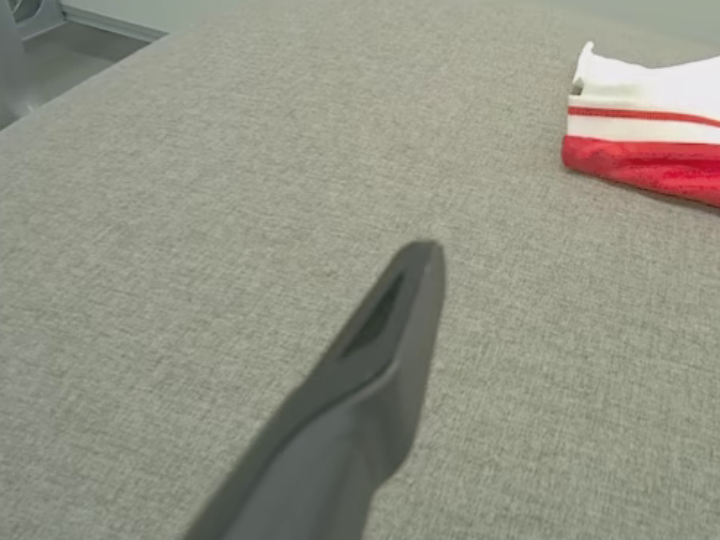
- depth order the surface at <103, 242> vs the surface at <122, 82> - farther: surface at <122, 82>
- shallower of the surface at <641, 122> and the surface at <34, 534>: surface at <34, 534>
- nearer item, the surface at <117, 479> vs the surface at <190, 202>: surface at <117, 479>
